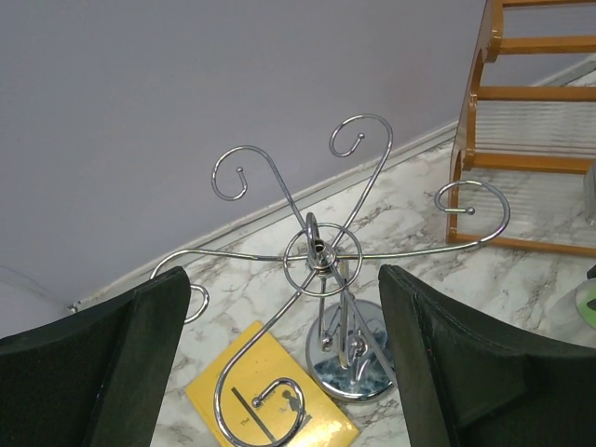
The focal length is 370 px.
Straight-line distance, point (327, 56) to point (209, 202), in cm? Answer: approximately 30.3 cm
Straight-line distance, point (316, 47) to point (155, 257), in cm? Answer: approximately 46.2 cm
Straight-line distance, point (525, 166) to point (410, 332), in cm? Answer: approximately 43.2 cm
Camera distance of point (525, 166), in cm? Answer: approximately 44.9 cm
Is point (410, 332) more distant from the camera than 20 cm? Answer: nope
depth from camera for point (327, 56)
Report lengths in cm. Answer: approximately 50.1 cm
